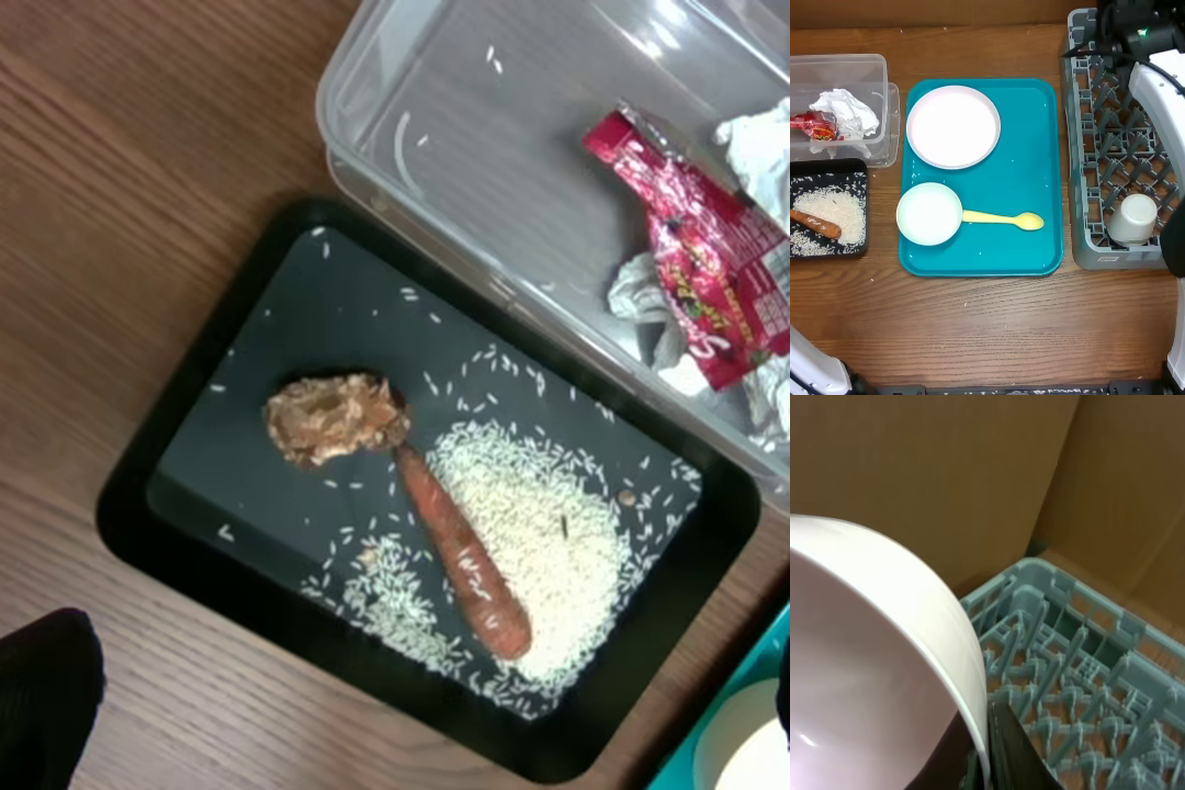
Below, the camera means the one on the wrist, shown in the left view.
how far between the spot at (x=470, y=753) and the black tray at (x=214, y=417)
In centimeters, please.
22.8 centimeters.
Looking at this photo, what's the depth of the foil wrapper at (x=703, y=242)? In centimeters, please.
31.4 centimeters.
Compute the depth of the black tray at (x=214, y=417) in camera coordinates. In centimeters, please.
35.5 centimeters.
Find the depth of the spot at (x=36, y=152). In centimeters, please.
33.6 centimeters.
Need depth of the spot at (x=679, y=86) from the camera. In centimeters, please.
33.9 centimeters.
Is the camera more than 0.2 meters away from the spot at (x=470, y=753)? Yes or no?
Yes.
